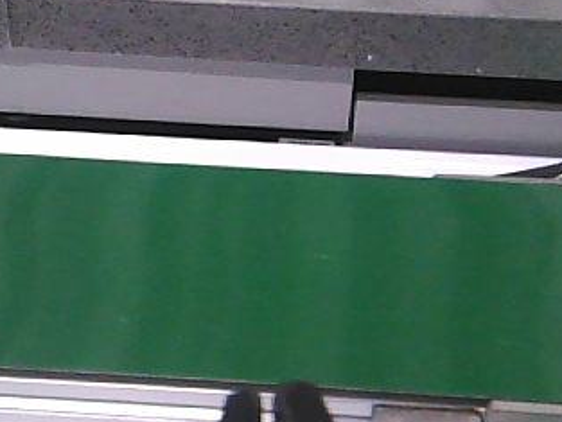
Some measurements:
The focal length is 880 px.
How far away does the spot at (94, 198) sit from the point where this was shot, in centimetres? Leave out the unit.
37.4
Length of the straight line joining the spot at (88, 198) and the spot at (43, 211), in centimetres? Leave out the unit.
2.0
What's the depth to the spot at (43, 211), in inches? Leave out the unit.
14.3
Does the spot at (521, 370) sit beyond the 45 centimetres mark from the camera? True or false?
False.
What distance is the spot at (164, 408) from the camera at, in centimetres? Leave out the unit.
27.9
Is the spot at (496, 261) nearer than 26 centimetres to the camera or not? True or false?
False.
